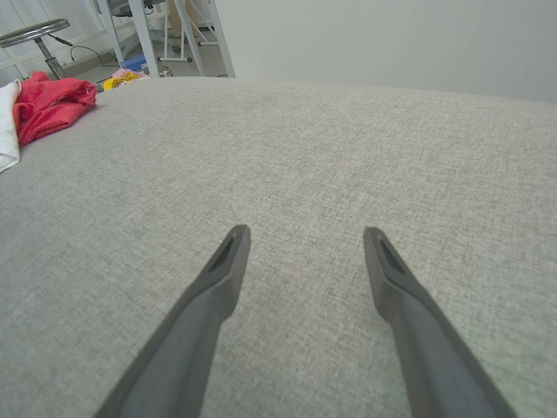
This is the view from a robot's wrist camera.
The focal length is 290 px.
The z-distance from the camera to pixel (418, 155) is 6.2 in.
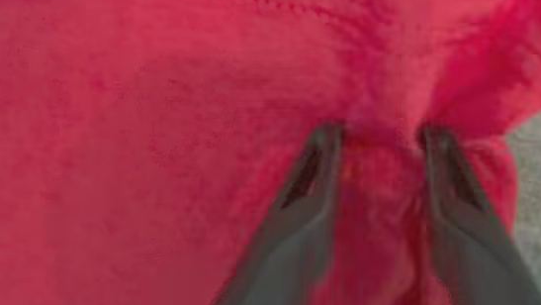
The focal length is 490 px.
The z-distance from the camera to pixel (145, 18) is 3.8 in.
